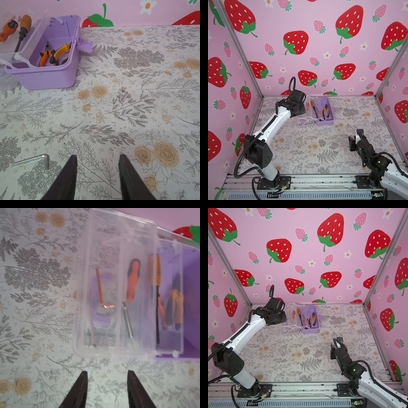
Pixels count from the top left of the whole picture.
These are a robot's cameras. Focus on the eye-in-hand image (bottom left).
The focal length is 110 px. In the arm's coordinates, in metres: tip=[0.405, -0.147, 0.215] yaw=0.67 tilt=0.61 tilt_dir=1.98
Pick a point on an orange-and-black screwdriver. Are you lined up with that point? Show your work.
Orange-and-black screwdriver: pixel (133, 280)
Where the gripper would land if lowered vertically: (92, 343)
Offset right in the image: about 0.076 m
Offset up in the image: about 0.128 m
Image right, in the arm's axes = (cos(yaw), sin(yaw)) = (cos(0.67), sin(0.67)) = (0.784, 0.621)
Image up, in the arm's axes = (-sin(yaw), cos(yaw)) = (-0.621, 0.784)
Move = offset right * image right + offset up * image up = 0.076 * (0.784, 0.621) + 0.128 * (-0.621, 0.784) = (-0.020, 0.148) m
Target = tip + move = (0.405, -0.147) + (-0.020, 0.148) = (0.385, 0.001) m
Length of the move = sqrt((-0.020)^2 + 0.148^2) = 0.149 m
Lined up (within 0.02 m)? 0.149 >= 0.02, so no
